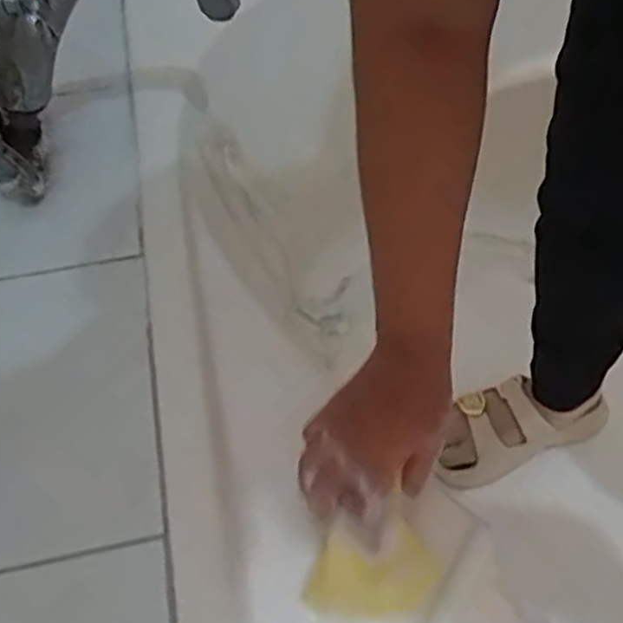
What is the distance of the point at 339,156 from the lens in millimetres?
1041

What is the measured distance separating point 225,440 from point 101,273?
19.7cm

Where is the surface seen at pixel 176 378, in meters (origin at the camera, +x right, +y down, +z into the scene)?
(-0.110, 0.053, 0.567)

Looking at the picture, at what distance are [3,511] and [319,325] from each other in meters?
0.617

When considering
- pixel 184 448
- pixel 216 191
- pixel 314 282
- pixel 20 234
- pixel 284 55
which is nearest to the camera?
pixel 184 448

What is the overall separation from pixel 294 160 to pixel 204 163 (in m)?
0.199

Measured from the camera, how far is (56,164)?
2.287 feet

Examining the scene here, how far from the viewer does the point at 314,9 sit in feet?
3.017

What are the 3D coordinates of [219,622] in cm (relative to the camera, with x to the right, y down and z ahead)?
(-5.9, 19.7, 45.8)

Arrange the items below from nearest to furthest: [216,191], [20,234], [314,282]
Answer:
1. [20,234]
2. [216,191]
3. [314,282]

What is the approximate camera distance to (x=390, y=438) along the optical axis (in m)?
0.481

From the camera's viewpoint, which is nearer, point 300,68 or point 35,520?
point 35,520

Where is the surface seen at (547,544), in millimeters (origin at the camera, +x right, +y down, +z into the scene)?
(301, 295, 915)

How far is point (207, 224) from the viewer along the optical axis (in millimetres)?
745

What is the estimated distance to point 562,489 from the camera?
3.074 ft

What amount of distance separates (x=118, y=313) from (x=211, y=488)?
0.588ft

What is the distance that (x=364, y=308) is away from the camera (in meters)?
1.080

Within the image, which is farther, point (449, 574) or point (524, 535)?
point (524, 535)

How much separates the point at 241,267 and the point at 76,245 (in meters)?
0.238

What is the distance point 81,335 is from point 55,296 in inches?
1.86

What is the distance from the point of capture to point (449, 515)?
50.0cm

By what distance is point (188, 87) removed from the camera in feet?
2.470
